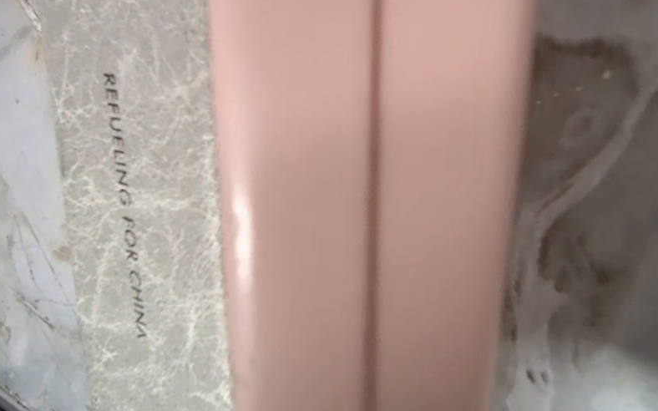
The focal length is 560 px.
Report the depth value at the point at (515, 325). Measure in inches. 5.0 inches
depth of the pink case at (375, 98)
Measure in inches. 1.8 inches
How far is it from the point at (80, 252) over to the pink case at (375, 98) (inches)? 5.6 inches
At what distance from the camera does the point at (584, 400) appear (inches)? 4.8 inches
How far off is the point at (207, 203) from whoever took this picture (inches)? 5.0 inches
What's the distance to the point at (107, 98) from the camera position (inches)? 5.5 inches
